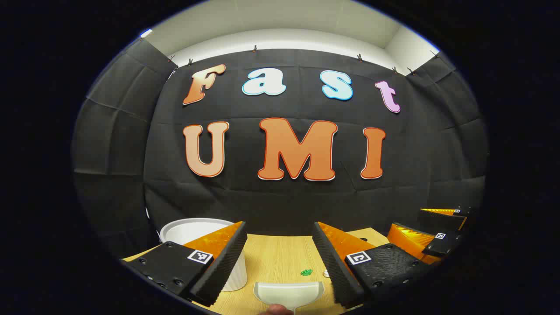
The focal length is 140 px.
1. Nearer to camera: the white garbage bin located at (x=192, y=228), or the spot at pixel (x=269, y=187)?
white garbage bin located at (x=192, y=228)
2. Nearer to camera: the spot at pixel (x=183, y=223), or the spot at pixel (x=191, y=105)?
spot at pixel (x=183, y=223)
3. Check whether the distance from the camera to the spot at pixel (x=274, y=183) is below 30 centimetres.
No.
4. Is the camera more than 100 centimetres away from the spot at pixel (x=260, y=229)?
No.
